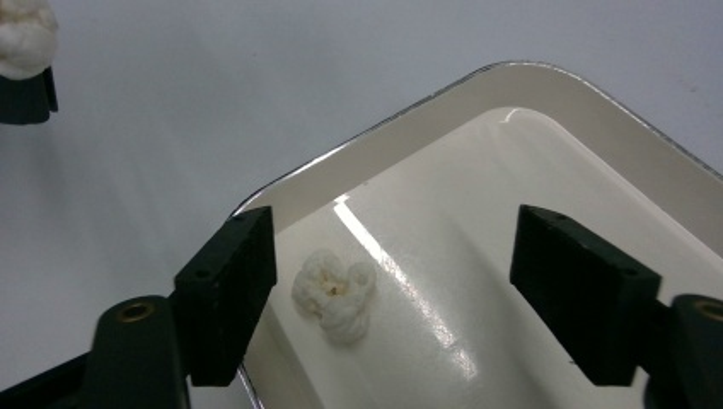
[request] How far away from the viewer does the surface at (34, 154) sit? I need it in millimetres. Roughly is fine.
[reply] ~157 millimetres
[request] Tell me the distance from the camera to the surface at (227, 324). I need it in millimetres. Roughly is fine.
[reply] ~65 millimetres
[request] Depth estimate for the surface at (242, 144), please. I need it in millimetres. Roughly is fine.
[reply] ~154 millimetres
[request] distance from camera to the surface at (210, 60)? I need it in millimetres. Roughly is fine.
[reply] ~180 millimetres
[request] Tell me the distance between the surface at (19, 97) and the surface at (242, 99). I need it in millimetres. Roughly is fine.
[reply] ~84 millimetres
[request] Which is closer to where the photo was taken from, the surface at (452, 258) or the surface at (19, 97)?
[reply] The surface at (19, 97)
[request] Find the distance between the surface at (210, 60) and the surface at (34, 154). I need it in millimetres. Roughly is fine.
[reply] ~85 millimetres
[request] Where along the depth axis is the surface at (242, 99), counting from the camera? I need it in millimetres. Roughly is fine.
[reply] ~166 millimetres
